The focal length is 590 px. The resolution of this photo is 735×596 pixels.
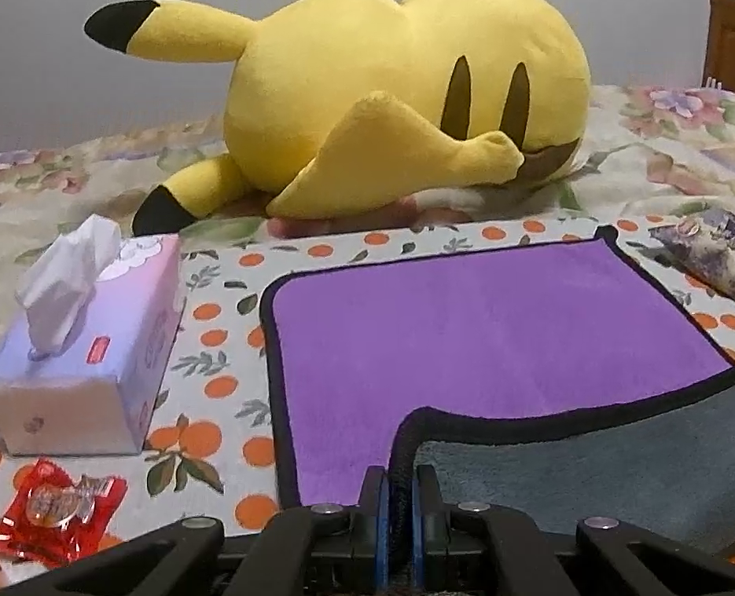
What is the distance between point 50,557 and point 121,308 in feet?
0.465

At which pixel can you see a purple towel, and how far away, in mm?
(479, 335), 365 mm

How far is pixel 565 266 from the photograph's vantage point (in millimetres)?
438

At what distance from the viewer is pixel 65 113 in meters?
1.444

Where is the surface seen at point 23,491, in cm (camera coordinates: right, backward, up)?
(-17.9, -25.2, -9.5)

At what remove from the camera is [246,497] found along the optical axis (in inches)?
10.49

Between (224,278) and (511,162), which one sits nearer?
(224,278)

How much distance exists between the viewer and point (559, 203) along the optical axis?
0.595 m

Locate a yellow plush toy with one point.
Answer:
[400,100]

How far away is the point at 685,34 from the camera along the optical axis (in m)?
1.567

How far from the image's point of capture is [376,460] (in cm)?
28.0

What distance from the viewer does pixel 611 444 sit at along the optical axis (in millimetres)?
186

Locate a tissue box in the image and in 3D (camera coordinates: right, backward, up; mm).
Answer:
(86, 351), at (-145, -276, -25)

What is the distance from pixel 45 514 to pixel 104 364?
0.264 ft

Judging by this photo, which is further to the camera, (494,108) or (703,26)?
(703,26)

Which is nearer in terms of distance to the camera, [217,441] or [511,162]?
[217,441]

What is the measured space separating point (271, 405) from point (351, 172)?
0.786 ft

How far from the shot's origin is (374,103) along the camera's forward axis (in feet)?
1.453

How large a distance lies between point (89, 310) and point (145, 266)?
5.5 cm

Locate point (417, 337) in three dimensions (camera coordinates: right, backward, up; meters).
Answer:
(0.032, -0.367, -0.025)
